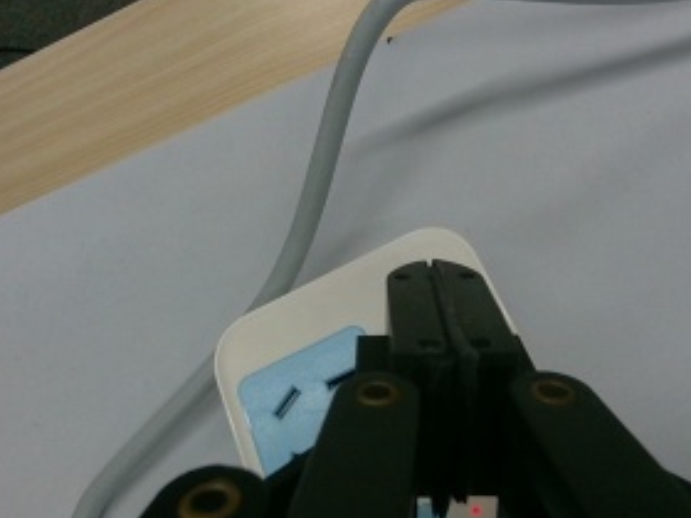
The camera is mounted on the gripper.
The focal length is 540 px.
When you look at this picture and think about how far things are from the camera, which would you say is nearer, the spot at (99, 33) or the spot at (484, 119)?

The spot at (484, 119)

When you look at this picture and think about how far things are from the camera, which would you say is nearer, the spot at (551, 242) or the spot at (144, 287)?

The spot at (551, 242)

When you look at this picture and think about how far things are from the camera, which would you say is nearer, the spot at (598, 363) or the spot at (156, 282)?

The spot at (598, 363)

Could you work out the distance between the spot at (99, 33) and the spot at (156, 282)?

Around 15.3 cm

Where along the depth axis is the spot at (361, 270), counting from the camera?

Around 13.3 cm

